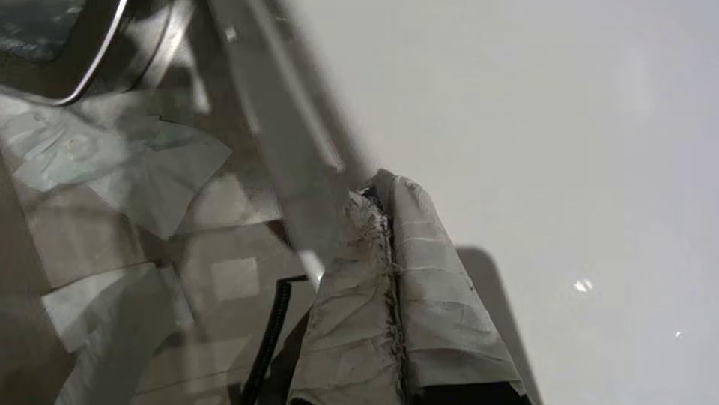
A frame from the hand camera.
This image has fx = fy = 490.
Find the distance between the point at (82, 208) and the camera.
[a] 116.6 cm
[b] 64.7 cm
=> b
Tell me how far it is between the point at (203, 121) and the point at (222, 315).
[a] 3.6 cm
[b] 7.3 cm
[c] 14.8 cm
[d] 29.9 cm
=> d
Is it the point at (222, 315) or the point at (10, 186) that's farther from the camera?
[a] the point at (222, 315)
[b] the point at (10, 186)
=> a
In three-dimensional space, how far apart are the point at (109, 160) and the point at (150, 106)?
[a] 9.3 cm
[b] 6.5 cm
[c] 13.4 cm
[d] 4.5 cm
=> a
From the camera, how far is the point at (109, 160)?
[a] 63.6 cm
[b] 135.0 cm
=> a
